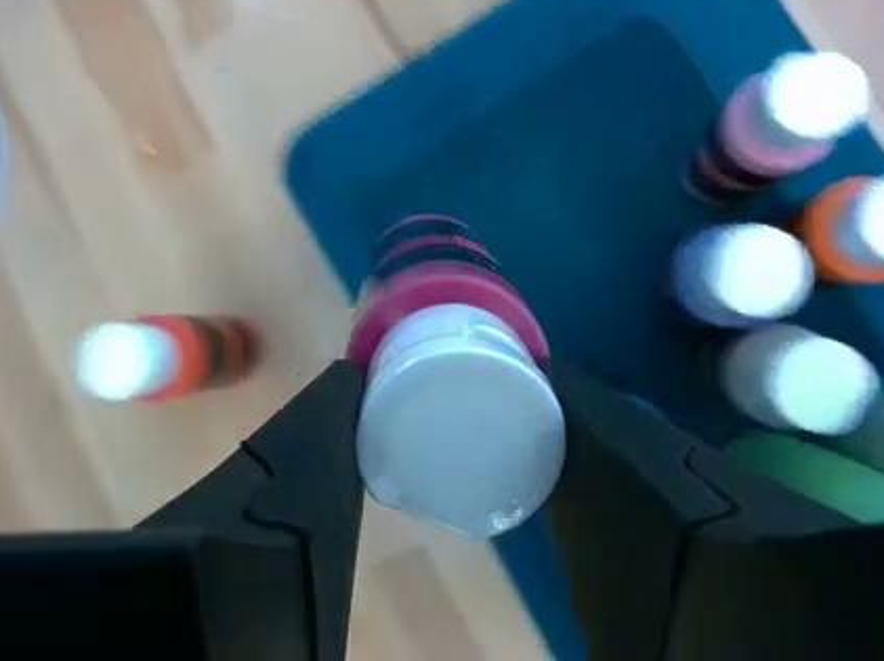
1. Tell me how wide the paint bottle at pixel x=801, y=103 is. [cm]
3.4
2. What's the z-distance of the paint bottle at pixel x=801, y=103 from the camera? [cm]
20.1
